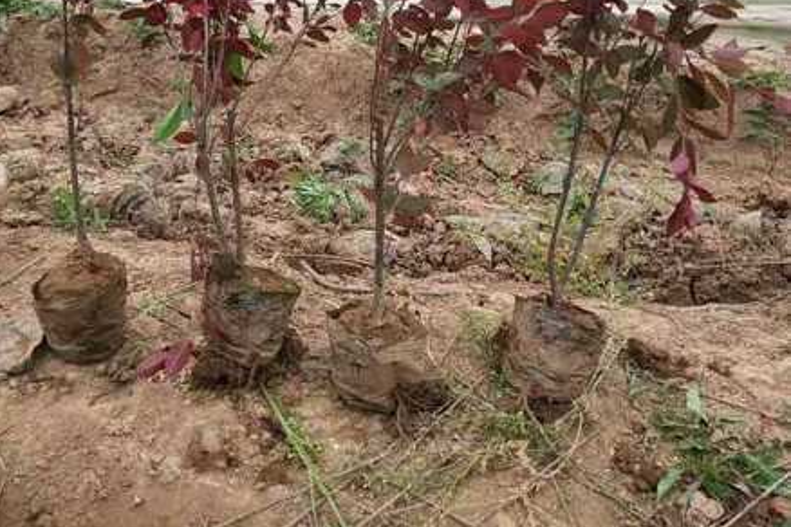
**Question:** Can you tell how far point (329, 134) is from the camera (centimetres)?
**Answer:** 253 cm

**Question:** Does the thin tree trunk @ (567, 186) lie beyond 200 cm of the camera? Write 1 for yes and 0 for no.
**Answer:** 0

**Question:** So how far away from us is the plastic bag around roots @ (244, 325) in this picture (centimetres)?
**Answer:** 143 cm

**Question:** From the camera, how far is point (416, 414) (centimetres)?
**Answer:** 144 cm

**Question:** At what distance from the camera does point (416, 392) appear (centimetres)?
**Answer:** 143 cm

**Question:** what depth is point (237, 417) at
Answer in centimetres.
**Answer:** 143 cm

